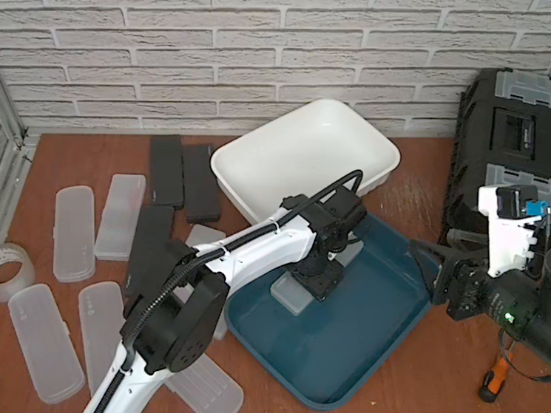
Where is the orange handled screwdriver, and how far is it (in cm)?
(492, 383), 85.0 cm
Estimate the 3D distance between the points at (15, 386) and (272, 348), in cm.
49.6
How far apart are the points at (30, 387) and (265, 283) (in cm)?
42.3
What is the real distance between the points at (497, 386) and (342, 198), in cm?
39.1
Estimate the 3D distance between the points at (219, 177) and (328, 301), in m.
0.333
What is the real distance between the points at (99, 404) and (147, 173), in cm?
58.5
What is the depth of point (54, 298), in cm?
96.7
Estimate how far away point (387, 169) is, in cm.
108.4
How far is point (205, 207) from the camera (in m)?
1.091
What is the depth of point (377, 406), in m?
0.858
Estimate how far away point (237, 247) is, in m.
0.632
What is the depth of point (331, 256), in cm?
89.0
